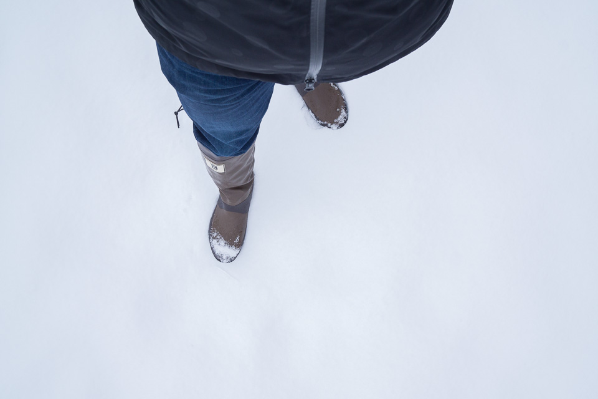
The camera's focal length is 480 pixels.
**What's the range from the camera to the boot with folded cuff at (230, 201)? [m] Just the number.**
1.20

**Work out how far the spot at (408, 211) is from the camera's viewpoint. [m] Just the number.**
1.33

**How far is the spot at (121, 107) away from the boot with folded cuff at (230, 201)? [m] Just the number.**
0.44

